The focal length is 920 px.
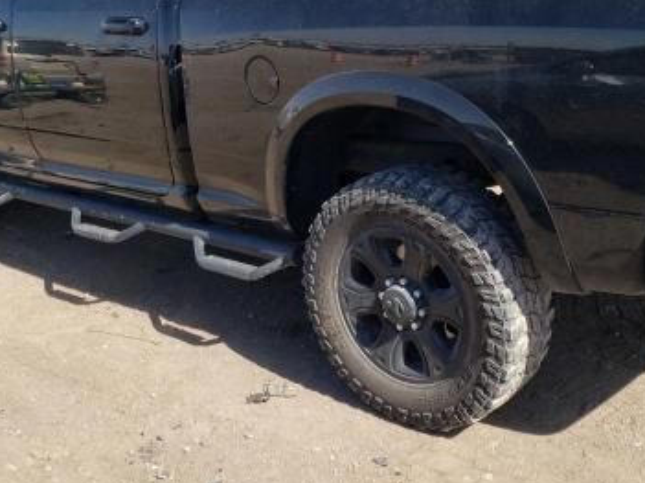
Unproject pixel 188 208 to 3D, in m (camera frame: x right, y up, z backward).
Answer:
(-0.56, 0.14, -3.86)

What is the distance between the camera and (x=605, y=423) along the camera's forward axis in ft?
10.4

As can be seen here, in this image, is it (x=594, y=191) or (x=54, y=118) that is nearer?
(x=594, y=191)

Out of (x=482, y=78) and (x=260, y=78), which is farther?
(x=260, y=78)

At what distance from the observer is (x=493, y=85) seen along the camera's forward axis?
263cm

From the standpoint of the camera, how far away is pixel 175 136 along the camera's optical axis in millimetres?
3662

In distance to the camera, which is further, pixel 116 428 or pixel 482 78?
pixel 116 428

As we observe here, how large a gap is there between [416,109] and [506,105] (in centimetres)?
32

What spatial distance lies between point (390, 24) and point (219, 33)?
78 cm

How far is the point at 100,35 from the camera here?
375 cm

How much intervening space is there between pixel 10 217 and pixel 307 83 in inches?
139

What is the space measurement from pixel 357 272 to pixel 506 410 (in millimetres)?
727

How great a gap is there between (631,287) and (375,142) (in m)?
1.15

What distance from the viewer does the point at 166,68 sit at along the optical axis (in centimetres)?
355

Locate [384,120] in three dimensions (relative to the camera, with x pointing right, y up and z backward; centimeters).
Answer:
(22, 43, -326)

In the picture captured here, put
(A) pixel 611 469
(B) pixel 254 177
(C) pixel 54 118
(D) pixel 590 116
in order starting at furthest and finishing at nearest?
(C) pixel 54 118 → (B) pixel 254 177 → (A) pixel 611 469 → (D) pixel 590 116

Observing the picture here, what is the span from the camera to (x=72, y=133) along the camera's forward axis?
4.12 metres

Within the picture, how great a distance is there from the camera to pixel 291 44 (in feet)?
10.3

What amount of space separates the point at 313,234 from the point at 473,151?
0.75 metres

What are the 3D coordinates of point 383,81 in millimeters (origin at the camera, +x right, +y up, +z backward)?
(193, 508, -2881)

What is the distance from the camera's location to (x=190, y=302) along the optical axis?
4467 millimetres

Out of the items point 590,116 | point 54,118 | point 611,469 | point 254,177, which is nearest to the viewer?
point 590,116

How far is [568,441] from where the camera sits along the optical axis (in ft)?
10.1
